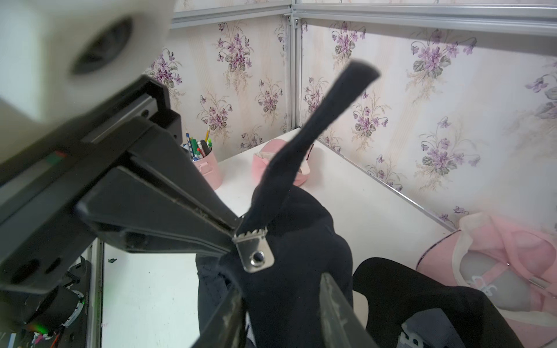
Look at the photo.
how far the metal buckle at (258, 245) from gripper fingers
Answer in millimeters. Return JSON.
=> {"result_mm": 21}
